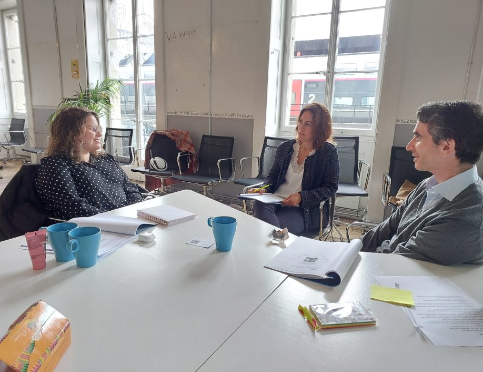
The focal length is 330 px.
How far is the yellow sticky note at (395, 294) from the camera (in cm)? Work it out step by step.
Endpoints: (370, 291), (413, 299)
Physical size: about 11.7 cm
Size in pixels = sqrt((413 - 370)^2 + (299 - 291)^2) = 44 px
Distance = focal length * physical size / size in pixels = 330 * 11.7 / 44 = 87.7 cm
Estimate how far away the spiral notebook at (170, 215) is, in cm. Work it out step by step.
Endpoints: (137, 212), (195, 216)
Physical size: about 25.6 cm
Size in pixels = sqrt((195 - 137)^2 + (216 - 212)^2) = 58 px
Distance = focal length * physical size / size in pixels = 330 * 25.6 / 58 = 145.7 cm
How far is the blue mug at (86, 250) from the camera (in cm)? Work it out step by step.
Endpoints: (84, 226), (84, 268)
Physical size: about 12.2 cm
Size in pixels = 268 - 226 = 42 px
Distance = focal length * physical size / size in pixels = 330 * 12.2 / 42 = 95.9 cm
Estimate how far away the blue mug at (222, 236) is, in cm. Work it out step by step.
Endpoints: (222, 215), (222, 252)
Physical size: about 12.3 cm
Size in pixels = 252 - 215 = 37 px
Distance = focal length * physical size / size in pixels = 330 * 12.3 / 37 = 109.7 cm
